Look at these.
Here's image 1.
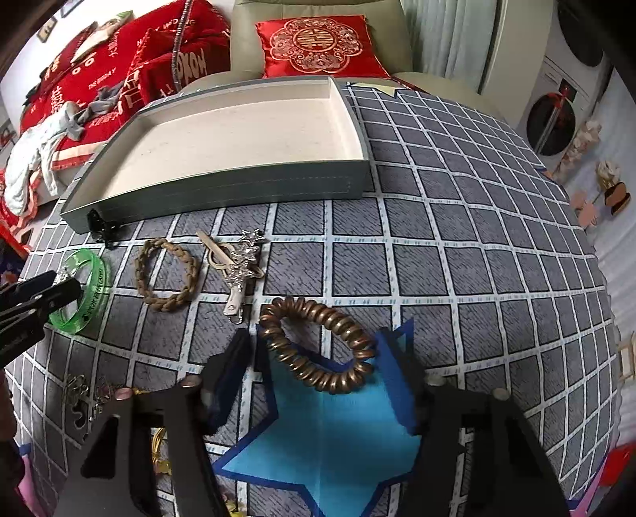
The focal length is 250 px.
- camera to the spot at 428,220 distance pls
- 167 mm.
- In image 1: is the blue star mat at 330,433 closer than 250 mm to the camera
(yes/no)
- Yes.
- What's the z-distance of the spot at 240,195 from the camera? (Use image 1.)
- 165 mm.
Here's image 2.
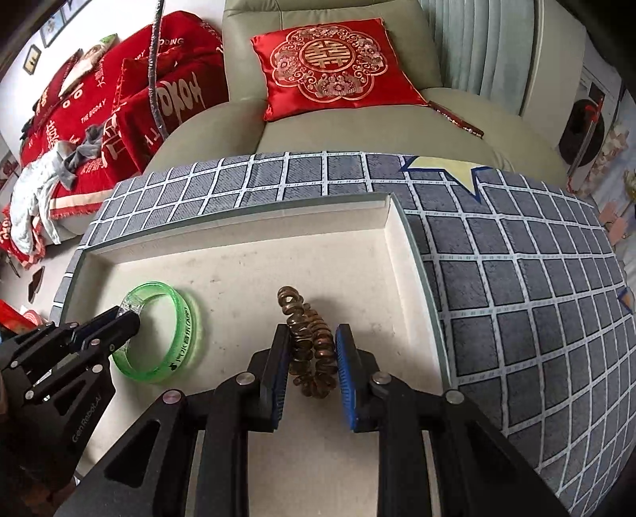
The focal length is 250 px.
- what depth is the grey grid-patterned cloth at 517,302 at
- 134 mm.
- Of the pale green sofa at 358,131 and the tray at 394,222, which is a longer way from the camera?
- The pale green sofa.
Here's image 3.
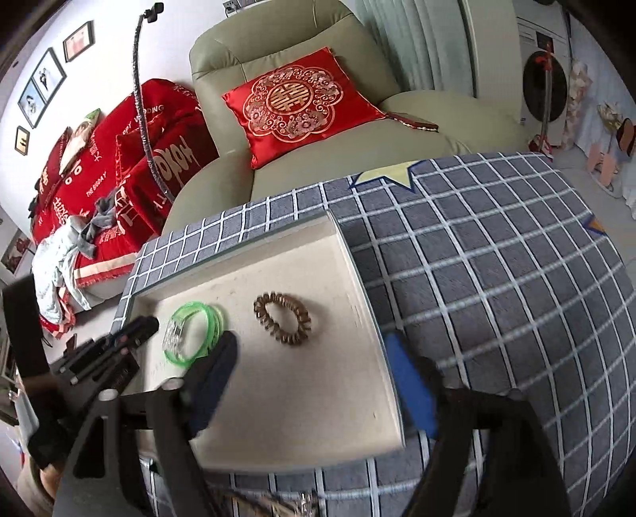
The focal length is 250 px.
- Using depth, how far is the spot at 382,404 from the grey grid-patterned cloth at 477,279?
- 135 mm.
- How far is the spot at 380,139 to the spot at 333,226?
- 393 mm.
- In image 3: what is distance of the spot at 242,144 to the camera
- 821 mm.
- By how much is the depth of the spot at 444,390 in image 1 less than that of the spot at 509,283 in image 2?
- 74 mm.
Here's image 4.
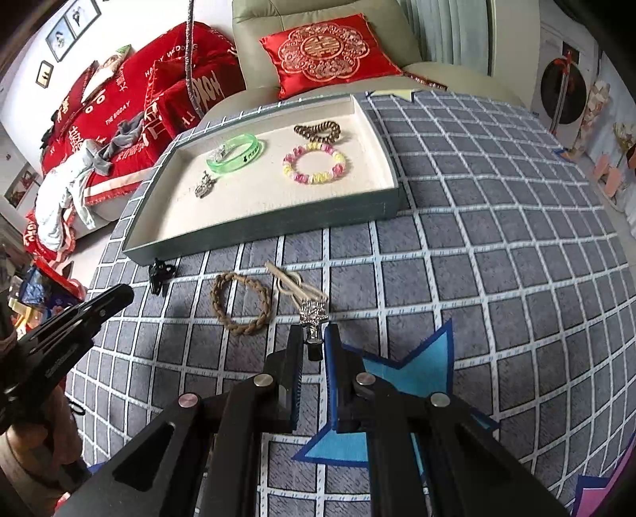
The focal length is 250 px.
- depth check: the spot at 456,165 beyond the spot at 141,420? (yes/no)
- Yes.
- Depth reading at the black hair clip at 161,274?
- 219 mm.
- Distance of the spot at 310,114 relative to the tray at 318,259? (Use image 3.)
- 558 mm.
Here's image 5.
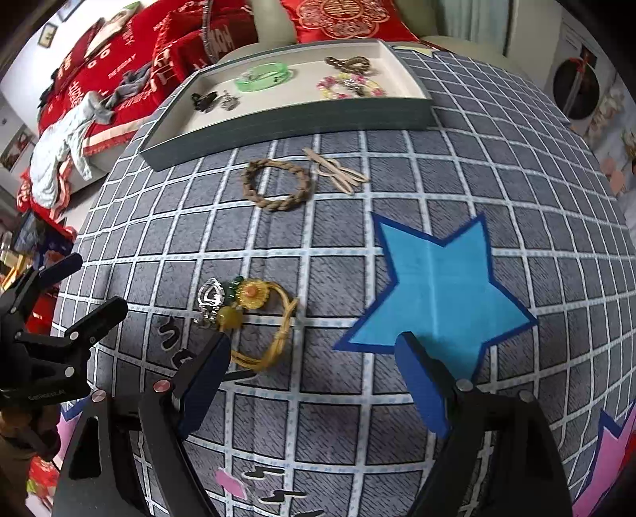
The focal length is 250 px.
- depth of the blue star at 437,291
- 131 mm.
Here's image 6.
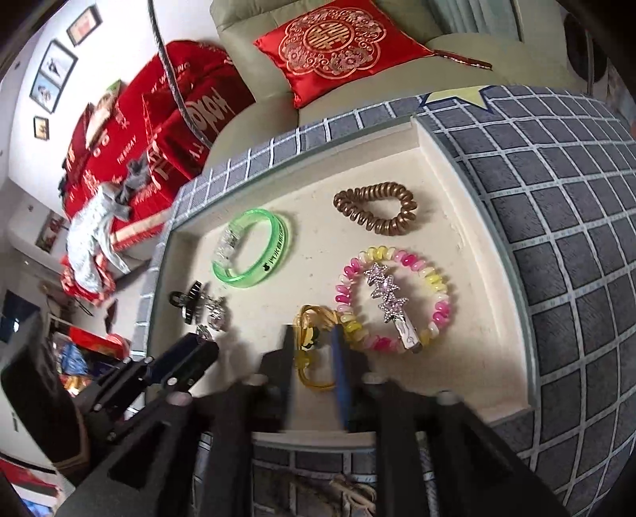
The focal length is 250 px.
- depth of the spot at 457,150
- 164 mm.
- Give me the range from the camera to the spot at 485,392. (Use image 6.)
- 97 mm.
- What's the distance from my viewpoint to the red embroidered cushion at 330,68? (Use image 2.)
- 455 mm.
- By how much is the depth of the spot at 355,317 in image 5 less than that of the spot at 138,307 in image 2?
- 24 mm.
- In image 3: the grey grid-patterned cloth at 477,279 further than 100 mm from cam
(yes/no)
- Yes.
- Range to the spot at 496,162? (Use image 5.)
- 158 mm.
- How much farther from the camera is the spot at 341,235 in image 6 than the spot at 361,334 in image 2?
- 41 mm.
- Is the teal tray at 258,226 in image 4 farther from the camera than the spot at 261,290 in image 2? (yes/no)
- Yes.
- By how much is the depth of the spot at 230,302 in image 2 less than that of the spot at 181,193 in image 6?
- 224 mm.
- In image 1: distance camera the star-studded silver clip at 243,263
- 147 mm.
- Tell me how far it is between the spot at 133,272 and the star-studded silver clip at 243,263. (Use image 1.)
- 90 mm.
